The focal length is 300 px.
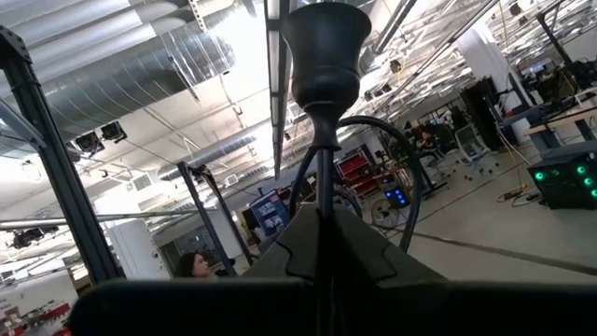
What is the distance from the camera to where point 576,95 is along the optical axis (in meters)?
2.907

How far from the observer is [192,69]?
8.212ft

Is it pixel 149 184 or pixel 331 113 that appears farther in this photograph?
pixel 149 184

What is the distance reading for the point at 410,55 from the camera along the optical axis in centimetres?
535.1

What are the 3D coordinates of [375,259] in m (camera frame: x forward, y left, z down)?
(0.067, -0.017, 0.020)

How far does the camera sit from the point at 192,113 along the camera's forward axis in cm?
422.0

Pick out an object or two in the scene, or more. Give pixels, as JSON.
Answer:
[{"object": "stem", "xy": [321, 190]}]

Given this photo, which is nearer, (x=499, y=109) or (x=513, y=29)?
(x=499, y=109)

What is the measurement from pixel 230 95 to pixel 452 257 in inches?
134.78

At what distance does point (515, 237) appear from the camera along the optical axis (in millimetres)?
2962

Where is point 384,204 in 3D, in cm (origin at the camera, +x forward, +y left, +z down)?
(582.2, -167.5, 74.4)

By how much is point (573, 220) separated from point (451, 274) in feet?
3.834

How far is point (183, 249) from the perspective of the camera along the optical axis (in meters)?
5.177

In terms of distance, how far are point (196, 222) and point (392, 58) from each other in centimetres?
452.3

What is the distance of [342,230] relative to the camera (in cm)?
8.3

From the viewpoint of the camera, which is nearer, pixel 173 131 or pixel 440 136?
pixel 173 131

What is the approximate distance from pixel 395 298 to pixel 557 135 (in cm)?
415.1

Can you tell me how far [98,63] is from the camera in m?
2.176
